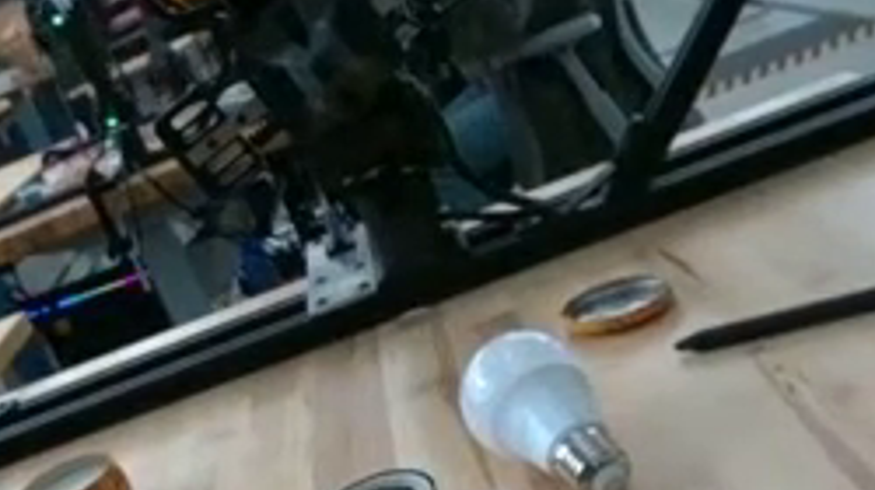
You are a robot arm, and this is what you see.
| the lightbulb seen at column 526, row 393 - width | 4.5 centimeters |
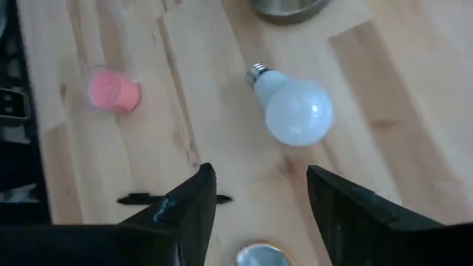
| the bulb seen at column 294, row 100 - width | 6.5 centimeters |
